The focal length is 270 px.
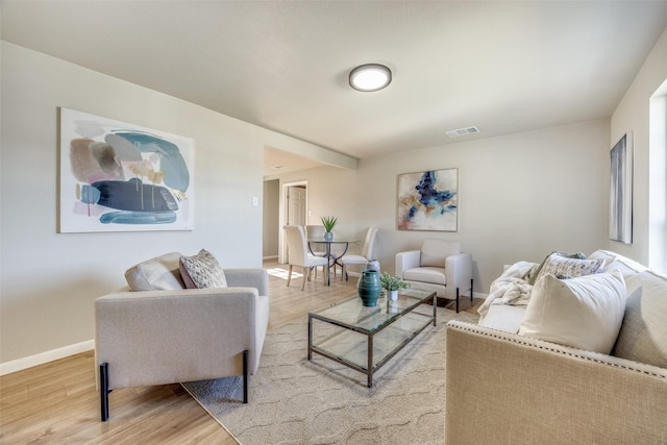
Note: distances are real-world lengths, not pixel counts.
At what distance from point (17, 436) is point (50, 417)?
13cm

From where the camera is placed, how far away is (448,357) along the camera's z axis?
1000 millimetres

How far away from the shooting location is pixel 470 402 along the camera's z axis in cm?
94

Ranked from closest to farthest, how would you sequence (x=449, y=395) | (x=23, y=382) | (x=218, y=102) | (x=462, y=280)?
1. (x=449, y=395)
2. (x=23, y=382)
3. (x=218, y=102)
4. (x=462, y=280)

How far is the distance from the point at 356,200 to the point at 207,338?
13.0 feet

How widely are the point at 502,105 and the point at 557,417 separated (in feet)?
9.19

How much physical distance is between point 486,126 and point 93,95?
13.1 ft

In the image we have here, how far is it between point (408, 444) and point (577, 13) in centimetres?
246

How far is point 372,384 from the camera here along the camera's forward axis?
1.68 metres

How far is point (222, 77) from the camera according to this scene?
2.23 metres

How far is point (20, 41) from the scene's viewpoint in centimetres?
180

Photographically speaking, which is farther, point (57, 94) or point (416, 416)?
point (57, 94)

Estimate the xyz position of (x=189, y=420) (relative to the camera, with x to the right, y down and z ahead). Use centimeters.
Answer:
(-76, 104, 140)

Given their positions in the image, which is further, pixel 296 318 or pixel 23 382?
pixel 296 318

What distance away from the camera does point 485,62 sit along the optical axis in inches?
76.9

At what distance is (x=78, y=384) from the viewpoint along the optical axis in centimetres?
173

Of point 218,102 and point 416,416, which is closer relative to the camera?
point 416,416

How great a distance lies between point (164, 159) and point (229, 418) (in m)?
2.24

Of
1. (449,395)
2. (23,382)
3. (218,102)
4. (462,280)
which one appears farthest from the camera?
(462,280)

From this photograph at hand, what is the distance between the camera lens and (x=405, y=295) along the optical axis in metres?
2.59

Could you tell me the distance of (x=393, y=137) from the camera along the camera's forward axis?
3.74 metres

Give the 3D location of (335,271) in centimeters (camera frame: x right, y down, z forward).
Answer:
(3, 90, 487)

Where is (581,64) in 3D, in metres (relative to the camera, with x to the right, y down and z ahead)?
(1.83, -1.17, 1.97)
